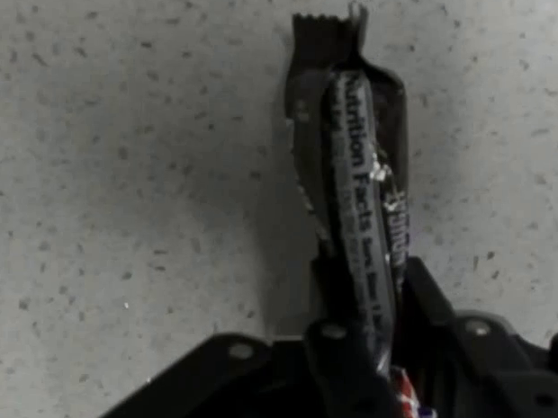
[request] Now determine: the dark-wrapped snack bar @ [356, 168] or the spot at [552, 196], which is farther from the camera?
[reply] The spot at [552, 196] is more distant.
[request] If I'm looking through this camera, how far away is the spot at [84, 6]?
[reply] The spot at [84, 6] sits about 6.7 inches away.
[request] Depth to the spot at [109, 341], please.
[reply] That's 7.5 inches.
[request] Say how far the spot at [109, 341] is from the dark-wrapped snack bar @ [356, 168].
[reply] Estimated: 3.8 inches.
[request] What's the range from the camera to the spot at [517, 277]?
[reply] Roughly 7.0 inches from the viewpoint.
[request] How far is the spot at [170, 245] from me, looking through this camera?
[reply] Somewhere near 7.2 inches.
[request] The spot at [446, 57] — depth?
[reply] The camera is 6.5 inches from the spot at [446, 57].
